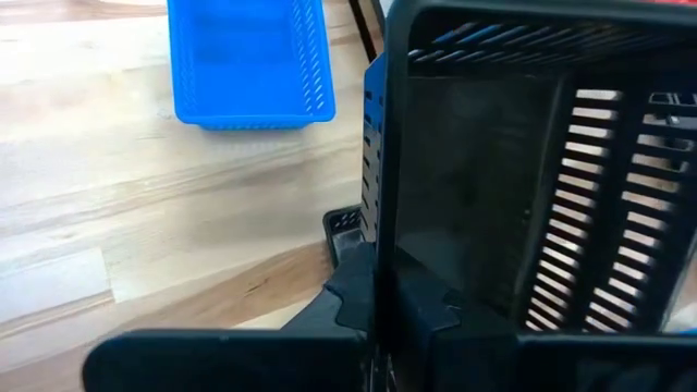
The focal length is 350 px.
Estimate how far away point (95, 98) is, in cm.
27.5
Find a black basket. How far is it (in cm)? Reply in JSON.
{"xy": [530, 126], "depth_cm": 18.0}
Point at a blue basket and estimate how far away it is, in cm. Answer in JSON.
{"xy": [251, 52], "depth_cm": 31.9}
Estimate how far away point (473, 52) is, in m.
0.135
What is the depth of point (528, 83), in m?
0.174
